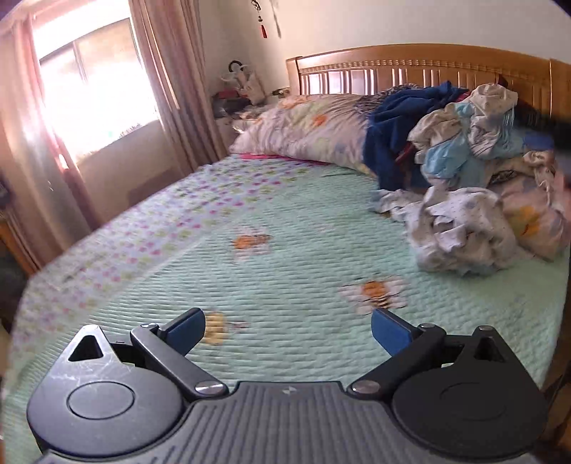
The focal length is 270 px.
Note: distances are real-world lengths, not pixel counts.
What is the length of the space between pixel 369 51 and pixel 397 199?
3.261ft

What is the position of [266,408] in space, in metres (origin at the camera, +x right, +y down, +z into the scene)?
(-0.005, 0.040, 0.056)

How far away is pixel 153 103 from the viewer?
1846 millimetres

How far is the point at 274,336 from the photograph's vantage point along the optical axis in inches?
20.12

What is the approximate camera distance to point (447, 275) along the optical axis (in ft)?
1.704

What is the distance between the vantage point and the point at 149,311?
0.641 metres

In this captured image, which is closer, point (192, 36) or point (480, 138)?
point (480, 138)

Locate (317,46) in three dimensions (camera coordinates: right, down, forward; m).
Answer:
(0.193, -1.351, 1.437)

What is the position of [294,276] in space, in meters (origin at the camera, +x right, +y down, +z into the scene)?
(0.015, 0.075, 0.635)

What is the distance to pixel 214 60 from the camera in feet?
6.447

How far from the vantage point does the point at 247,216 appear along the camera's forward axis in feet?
2.993

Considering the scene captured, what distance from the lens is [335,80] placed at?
1.397 metres

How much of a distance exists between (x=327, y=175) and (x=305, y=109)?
47.7cm

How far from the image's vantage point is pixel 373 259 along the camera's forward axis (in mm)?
620

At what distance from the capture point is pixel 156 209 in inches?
47.41

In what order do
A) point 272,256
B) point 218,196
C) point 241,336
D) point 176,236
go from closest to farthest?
point 241,336
point 272,256
point 176,236
point 218,196

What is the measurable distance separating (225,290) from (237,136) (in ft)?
6.026

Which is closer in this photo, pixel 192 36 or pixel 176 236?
pixel 176 236

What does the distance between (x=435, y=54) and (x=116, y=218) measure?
6.078 feet

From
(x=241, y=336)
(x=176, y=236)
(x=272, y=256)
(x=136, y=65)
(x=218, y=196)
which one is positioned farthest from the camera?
(x=136, y=65)

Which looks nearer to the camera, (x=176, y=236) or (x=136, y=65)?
(x=176, y=236)

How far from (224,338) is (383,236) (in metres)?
0.467

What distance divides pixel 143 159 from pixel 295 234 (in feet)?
6.300
